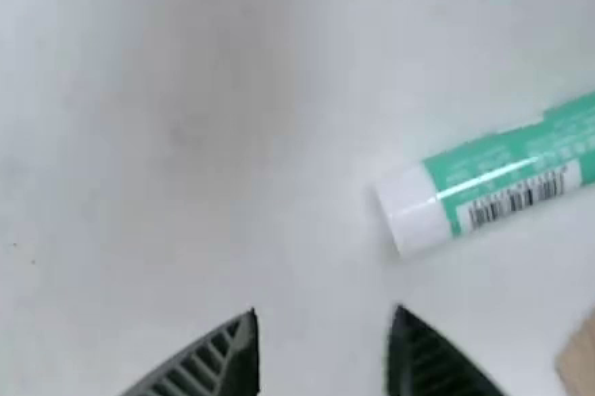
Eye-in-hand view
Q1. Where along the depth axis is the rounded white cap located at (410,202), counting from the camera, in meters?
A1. It's roughly 0.150 m from the lens.

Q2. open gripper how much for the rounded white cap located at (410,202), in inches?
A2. Probably around 0.5 in.

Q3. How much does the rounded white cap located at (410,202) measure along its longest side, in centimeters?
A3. Approximately 1.9 cm.

